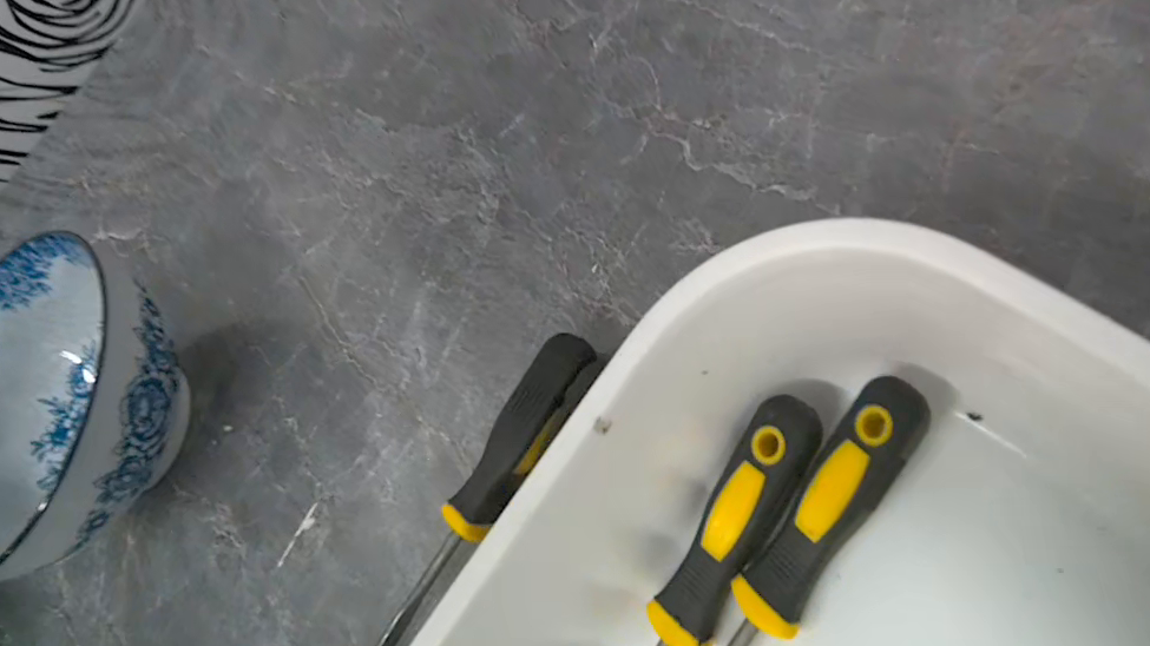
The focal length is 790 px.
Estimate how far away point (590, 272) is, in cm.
24.9
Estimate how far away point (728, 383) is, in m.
0.181
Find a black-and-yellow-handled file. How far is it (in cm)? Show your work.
Pixel: (882, 426)
Edge pixels: (754, 623), (908, 383)
Span in the image = √((908 - 754)² + (623 - 383)²) = 285 px
True span ≈ 6.2 cm
Distance = focal length × true span / span in the image = 790 × 6.2 / 285 = 17.2 cm
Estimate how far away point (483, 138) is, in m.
0.290
